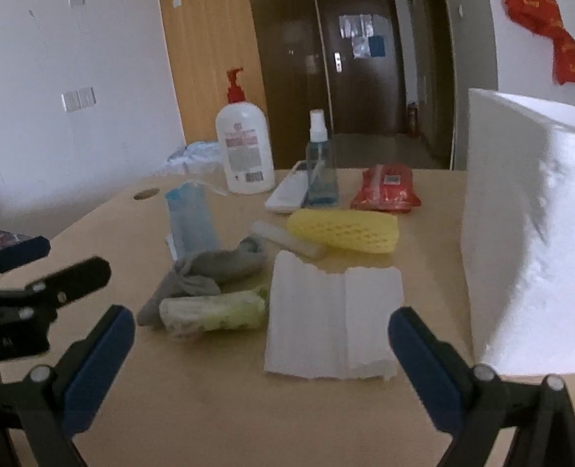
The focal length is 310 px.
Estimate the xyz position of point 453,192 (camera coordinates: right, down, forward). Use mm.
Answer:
(248, -57, 399)

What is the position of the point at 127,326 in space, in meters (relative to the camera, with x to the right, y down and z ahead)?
(-0.055, 0.033, 0.092)

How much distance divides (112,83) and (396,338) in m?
1.555

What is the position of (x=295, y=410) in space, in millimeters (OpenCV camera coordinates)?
(7, 111, 166)

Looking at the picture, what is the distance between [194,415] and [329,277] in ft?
0.547

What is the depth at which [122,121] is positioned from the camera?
1.257 metres

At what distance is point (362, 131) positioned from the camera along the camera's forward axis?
3.766m

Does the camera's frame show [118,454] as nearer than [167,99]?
Yes

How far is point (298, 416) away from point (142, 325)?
150mm

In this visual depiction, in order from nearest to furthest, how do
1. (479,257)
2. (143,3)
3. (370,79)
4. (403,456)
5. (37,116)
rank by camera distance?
(403,456)
(479,257)
(37,116)
(143,3)
(370,79)

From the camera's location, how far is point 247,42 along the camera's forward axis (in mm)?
1380

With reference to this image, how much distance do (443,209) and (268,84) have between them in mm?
1482

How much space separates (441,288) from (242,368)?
0.180m

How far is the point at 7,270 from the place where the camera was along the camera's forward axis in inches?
6.17

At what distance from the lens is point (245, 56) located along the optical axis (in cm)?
142.6

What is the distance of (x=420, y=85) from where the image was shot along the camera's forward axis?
2.990 m

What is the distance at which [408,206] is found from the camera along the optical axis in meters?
0.349

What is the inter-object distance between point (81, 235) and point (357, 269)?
0.429m

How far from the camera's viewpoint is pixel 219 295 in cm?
24.5

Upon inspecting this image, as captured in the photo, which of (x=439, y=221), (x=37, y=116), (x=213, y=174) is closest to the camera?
(x=439, y=221)

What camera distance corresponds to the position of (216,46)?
1.423 m

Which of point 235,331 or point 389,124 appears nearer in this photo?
point 235,331

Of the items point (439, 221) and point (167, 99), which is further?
point (167, 99)
